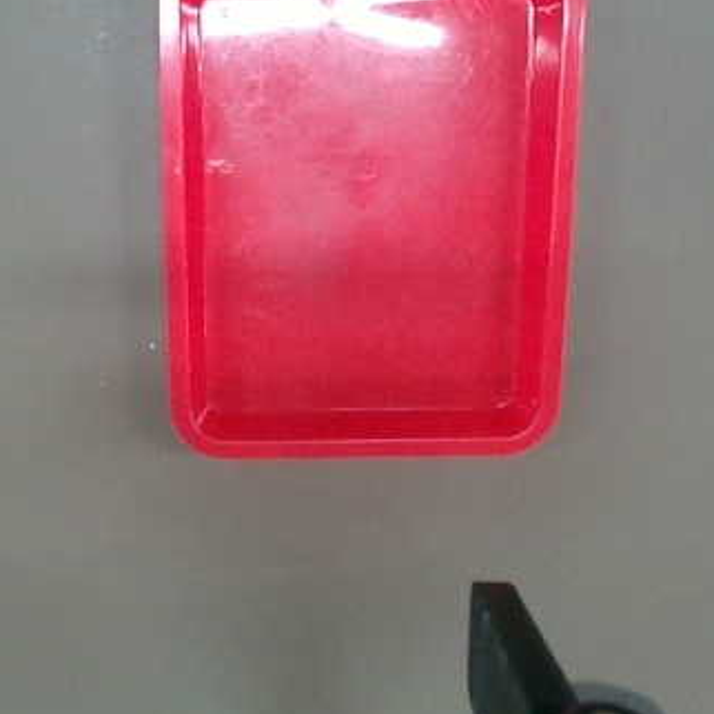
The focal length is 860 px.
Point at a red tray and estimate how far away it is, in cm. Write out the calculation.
Location: (369, 96)
Endpoints: (165, 201), (570, 201)
Size in the image = 570 - 165 = 405 px
Physical size ≈ 26.4 cm
Depth = focal length · physical size / size in the image = 860 · 26.4 / 405 = 56.1 cm
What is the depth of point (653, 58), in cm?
56.4
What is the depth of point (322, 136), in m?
0.569
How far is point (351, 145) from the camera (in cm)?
57.0
